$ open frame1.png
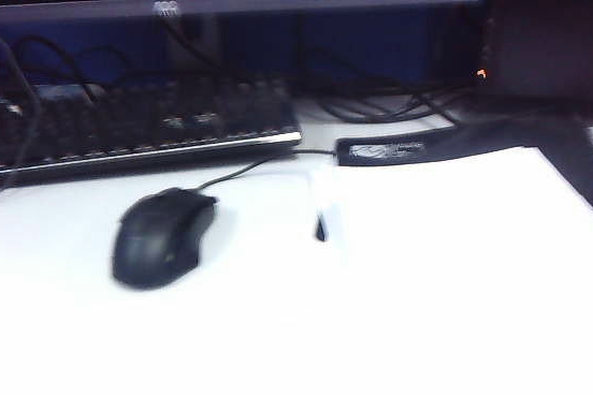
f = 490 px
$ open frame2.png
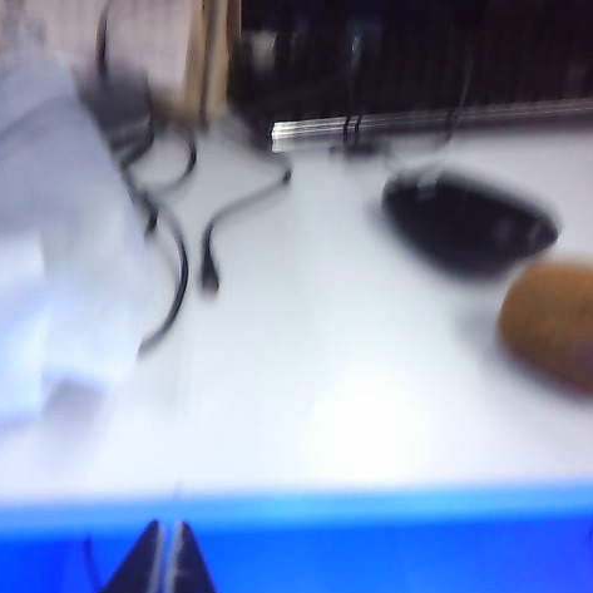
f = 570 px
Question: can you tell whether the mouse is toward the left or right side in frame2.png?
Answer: right

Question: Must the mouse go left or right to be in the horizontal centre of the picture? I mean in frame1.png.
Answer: right

